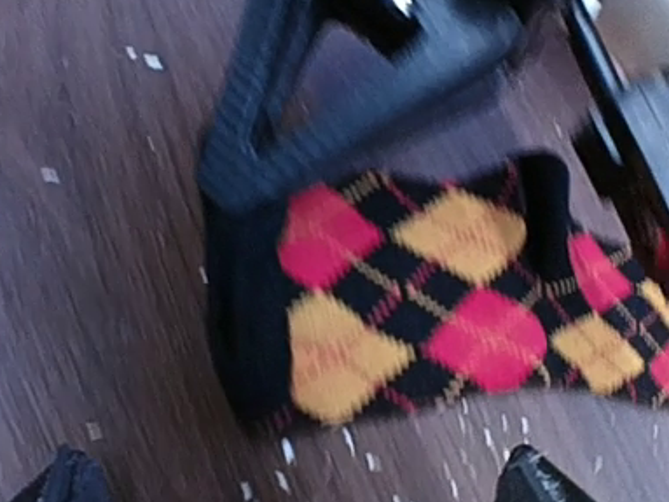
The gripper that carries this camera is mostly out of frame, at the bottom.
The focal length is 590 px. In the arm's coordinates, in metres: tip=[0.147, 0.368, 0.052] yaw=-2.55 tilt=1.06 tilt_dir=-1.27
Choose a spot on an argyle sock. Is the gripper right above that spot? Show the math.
Argyle sock: at (379, 292)
Spot straight below the gripper: (214, 492)
Offset right in the image: about 0.047 m
Offset up in the image: about 0.058 m
Image right, in the arm's axes = (cos(yaw), sin(yaw)) = (cos(-2.55), sin(-2.55)) = (-0.830, -0.558)
Image up, in the arm's axes = (-sin(yaw), cos(yaw)) = (0.558, -0.830)
Move = offset right * image right + offset up * image up = 0.047 * (-0.830, -0.558) + 0.058 * (0.558, -0.830) = (-0.007, -0.074) m
New position = tip + move = (0.147, 0.368) + (-0.007, -0.074) = (0.140, 0.294) m
Length of the move = sqrt((-0.007)^2 + (-0.074)^2) = 0.074 m
Lined up (within 0.02 m)? 0.074 >= 0.02, so no
